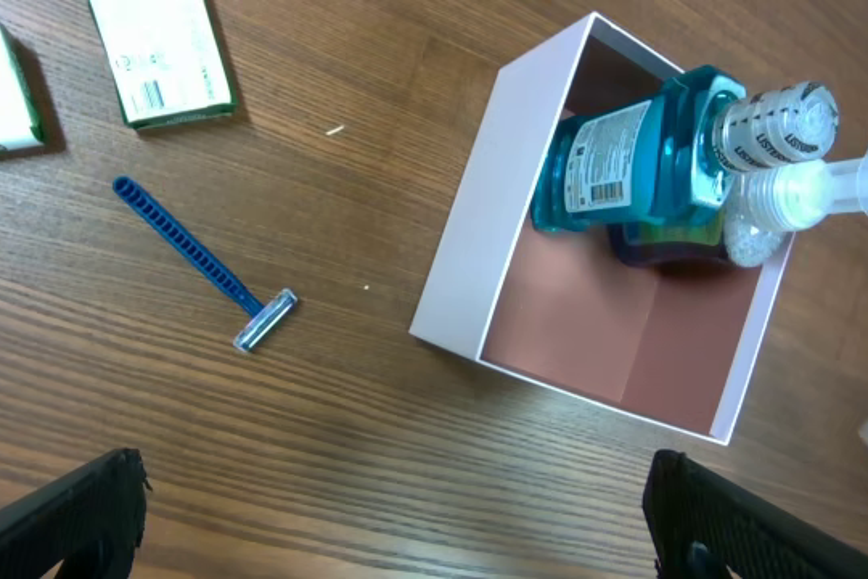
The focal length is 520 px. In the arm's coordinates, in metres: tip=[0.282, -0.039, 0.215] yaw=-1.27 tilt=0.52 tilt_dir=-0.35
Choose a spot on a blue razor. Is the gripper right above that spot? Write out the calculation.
Blue razor: at (266, 314)
Where the gripper would land: (272, 329)
Error right in the image ≈ -0.005 m
Error up in the image ≈ 0.009 m
Image right, in the arm's axes = (cos(yaw), sin(yaw)) = (cos(-1.27), sin(-1.27)) = (0.296, -0.955)
Image up, in the arm's axes = (-sin(yaw), cos(yaw)) = (0.955, 0.296)
Move = error right × image right + error up × image up = -0.005 × (0.296, -0.955) + 0.009 × (0.955, 0.296) = (0.007, 0.007) m
Goal = tip + move = (0.282, -0.039) + (0.007, 0.007) = (0.289, -0.032) m
Length of the move = √(0.007² + 0.007²) = 0.010 m
Lined up (within 0.02 m)? 0.010 < 0.02, so yes
